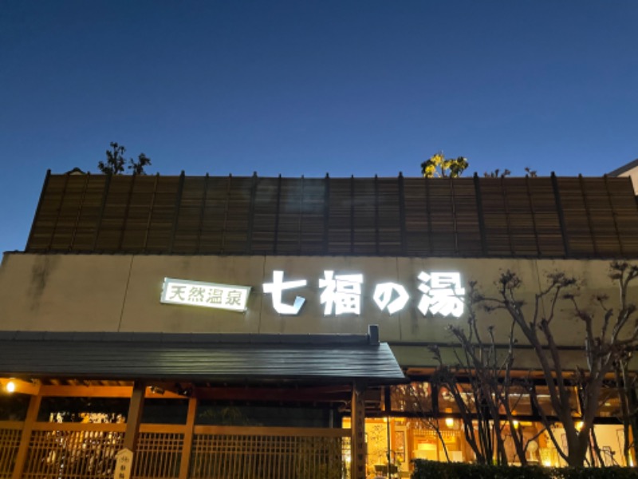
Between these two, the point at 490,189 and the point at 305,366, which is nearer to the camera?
the point at 305,366

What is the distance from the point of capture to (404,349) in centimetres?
1200

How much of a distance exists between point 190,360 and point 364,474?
380 cm

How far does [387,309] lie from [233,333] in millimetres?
3946

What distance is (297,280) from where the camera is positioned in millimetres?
12859

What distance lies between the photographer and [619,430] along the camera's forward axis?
1241 centimetres

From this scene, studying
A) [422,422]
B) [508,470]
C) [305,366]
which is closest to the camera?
[508,470]

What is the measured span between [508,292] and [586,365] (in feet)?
7.92

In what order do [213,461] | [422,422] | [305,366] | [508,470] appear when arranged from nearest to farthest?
[508,470] → [305,366] → [213,461] → [422,422]

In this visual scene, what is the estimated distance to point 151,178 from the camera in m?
14.6

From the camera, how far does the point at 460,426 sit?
1380cm

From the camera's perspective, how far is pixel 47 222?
46.5 feet

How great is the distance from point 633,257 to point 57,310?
15.5m

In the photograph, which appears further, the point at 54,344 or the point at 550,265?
the point at 550,265

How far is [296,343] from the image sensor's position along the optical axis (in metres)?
10.1

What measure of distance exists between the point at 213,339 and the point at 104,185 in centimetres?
707

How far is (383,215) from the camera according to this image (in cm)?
1384

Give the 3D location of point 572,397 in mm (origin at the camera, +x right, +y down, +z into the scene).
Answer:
(6473, 4026, 12391)

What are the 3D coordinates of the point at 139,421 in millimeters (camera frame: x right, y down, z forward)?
(-3376, 3436, 9141)

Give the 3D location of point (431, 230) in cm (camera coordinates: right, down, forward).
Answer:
(314, -26, 1359)

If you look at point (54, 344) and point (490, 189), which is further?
point (490, 189)

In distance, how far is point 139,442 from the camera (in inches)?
374

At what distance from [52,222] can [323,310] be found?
842 centimetres
